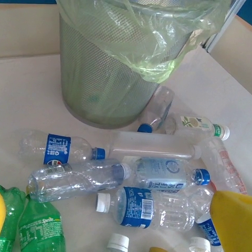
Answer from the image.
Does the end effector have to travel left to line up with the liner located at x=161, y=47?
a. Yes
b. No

b

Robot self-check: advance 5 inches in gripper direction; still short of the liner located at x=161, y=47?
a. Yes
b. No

a

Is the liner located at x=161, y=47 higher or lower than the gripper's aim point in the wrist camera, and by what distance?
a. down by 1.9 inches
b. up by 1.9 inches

b

